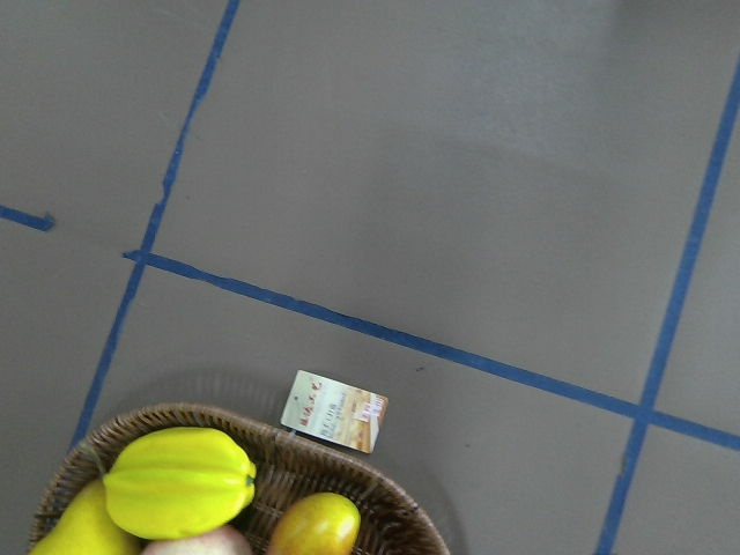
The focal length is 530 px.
[request] What's the grasp width for the paper tag in cm? Reply in plain English.
[reply] I'd estimate 4.1 cm.
[request] How long is the paper tag, as best you can tell in cm? Reply in plain English.
[reply] Around 7.1 cm, longest side.
[request] Tell me the distance from the viewpoint to the pale pink round fruit. In cm, please. Reply in plain English.
[reply] Close to 35.1 cm.
[request] How far is the basket located at column 296, row 467 to the paper tag located at column 327, row 409 in cm? Reply in plain English.
[reply] It comes to 4.5 cm.
[request] Can you tell how far the basket is from the camera in cm? Reply in plain English.
[reply] Somewhere near 38.2 cm.
